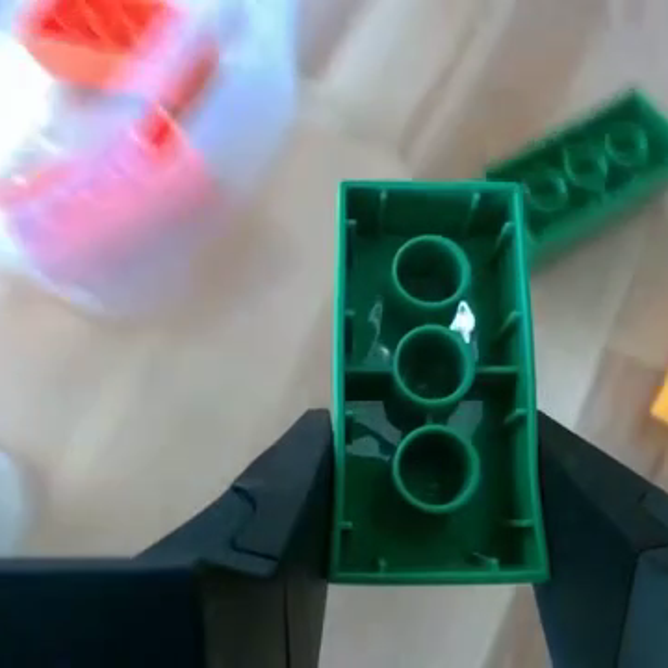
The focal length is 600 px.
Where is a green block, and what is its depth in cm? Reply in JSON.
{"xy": [411, 544], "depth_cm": 9.2}
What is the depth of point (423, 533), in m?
0.093
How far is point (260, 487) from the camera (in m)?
0.075
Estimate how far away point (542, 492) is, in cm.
8.4
